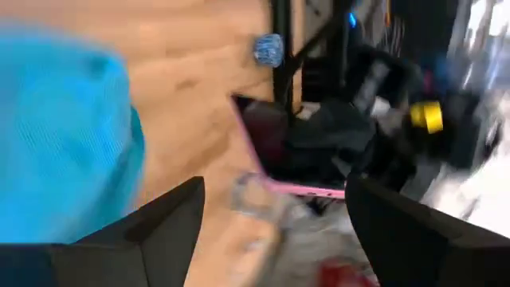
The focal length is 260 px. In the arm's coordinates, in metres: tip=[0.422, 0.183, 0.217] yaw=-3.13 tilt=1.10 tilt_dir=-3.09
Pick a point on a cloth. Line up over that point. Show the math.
Cloth: at (64, 136)
Spot straight below the gripper: (51, 133)
Gap right in the image ≈ 0.007 m
Gap up in the image ≈ -0.004 m
Image right, in the arm's axes = (cos(yaw), sin(yaw)) = (cos(-3.13), sin(-3.13)) = (-1.000, -0.012)
Image up, in the arm's axes = (-sin(yaw), cos(yaw)) = (0.012, -1.000)
Move = gap right × image right + gap up × image up = 0.007 × (-1.000, -0.012) + (-0.004) × (0.012, -1.000) = (-0.007, 0.004) m
New position = tip + move = (0.422, 0.183) + (-0.007, 0.004) = (0.415, 0.187) m
Length of the move = √((-0.007)² + 0.004²) = 0.008 m
Lined up before the move (within 0.02 m)? 0.008 < 0.02, so yes
